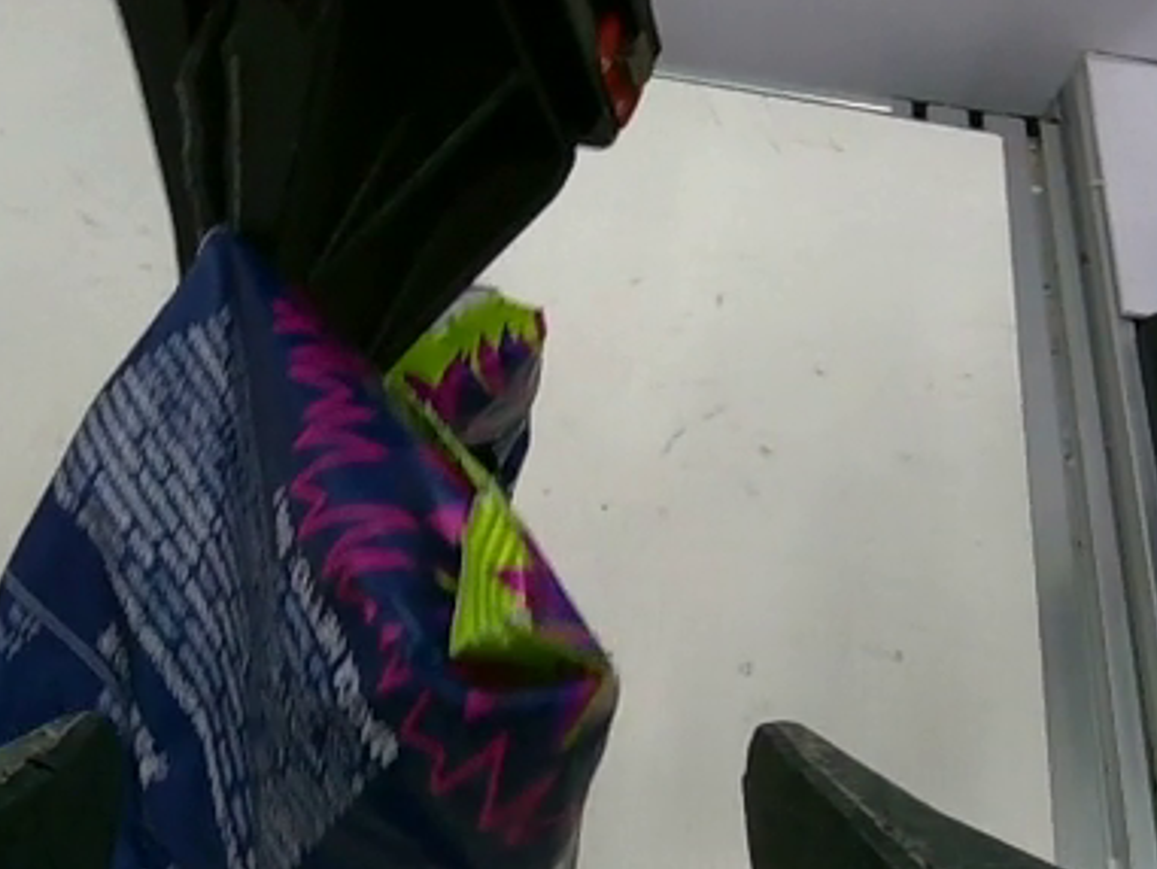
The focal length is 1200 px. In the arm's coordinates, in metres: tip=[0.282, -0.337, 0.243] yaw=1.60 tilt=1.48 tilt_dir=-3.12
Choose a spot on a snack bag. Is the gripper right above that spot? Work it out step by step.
Snack bag: at (280, 721)
Where the gripper would land: (426, 747)
Gap right in the image ≈ -0.018 m
Gap up in the image ≈ 0.002 m
Image right, in the arm's axes = (cos(yaw), sin(yaw)) = (cos(1.60), sin(1.60)) = (-0.029, 1.000)
Image up, in the arm's axes = (-sin(yaw), cos(yaw)) = (-1.000, -0.029)
Move = gap right × image right + gap up × image up = -0.018 × (-0.029, 1.000) + 0.002 × (-1.000, -0.029) = (-0.001, -0.018) m
New position = tip + move = (0.282, -0.337) + (-0.001, -0.018) = (0.281, -0.355) m
Distance to move = √((-0.001)² + (-0.018)²) = 0.018 m
Lined up (within 0.02 m)? 0.018 < 0.02, so yes
